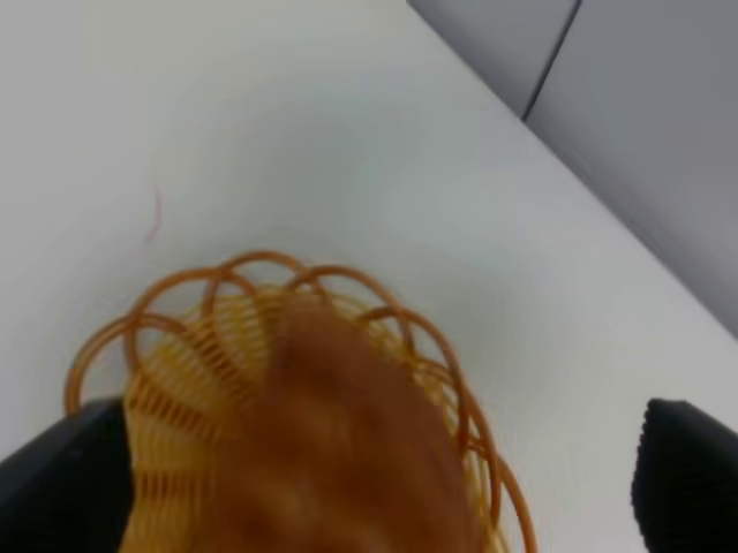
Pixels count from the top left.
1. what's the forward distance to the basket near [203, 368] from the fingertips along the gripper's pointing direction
The along-axis distance from the fingertips to the basket near [203, 368] works out to 12.8 centimeters.
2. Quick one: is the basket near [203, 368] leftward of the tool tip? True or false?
true
